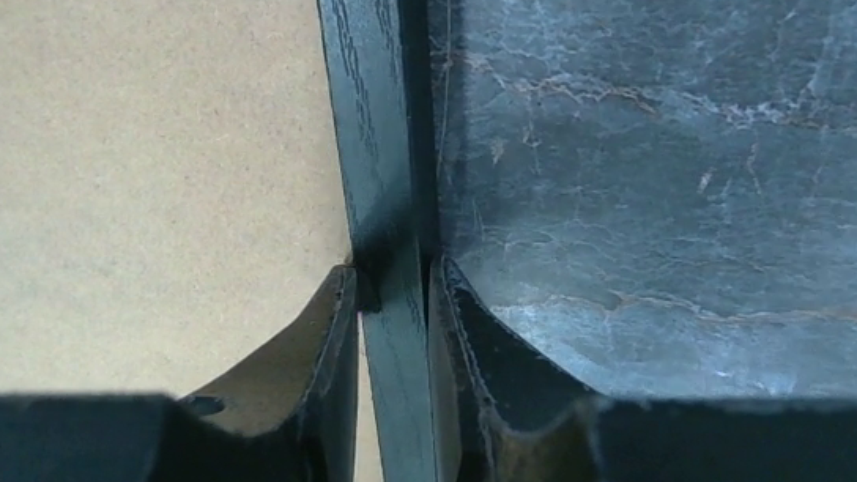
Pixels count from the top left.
Q: Estimate depth: the plain tan backing board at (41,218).
A: Roughly 6.9 inches
Q: How far laterally do the gripper fingers have to travel to be aligned with the plain tan backing board?
A: Left 3.6 inches
